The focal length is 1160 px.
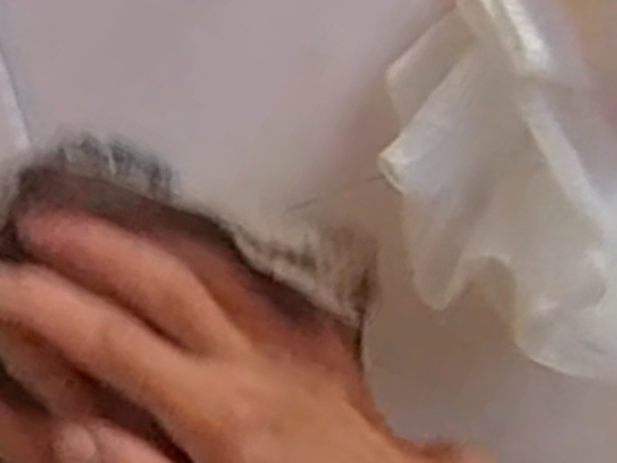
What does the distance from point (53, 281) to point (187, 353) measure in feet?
0.16

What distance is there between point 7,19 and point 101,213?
67 mm

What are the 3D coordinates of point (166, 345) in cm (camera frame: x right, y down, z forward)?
(-4.5, 3.7, 37.8)

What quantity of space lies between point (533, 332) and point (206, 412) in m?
0.12

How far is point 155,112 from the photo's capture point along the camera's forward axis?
405 millimetres

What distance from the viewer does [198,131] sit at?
0.41m

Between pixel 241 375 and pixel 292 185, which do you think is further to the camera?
pixel 292 185

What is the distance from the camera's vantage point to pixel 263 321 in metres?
0.39

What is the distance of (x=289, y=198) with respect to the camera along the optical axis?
1.421 ft

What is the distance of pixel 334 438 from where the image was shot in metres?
0.39

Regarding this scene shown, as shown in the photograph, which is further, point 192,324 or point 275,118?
point 275,118

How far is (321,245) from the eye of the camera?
0.40m

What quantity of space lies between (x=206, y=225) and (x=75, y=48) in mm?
72

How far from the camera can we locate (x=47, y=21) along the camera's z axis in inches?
14.97

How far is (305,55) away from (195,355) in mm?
113

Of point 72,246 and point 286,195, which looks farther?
point 286,195

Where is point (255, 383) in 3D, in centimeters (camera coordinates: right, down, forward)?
(-1.7, 5.0, 38.0)

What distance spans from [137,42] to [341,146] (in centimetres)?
8.4

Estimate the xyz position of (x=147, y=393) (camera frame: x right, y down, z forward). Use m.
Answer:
(-0.051, 0.051, 0.373)

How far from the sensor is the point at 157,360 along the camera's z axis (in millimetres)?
375

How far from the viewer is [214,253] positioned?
1.262 feet
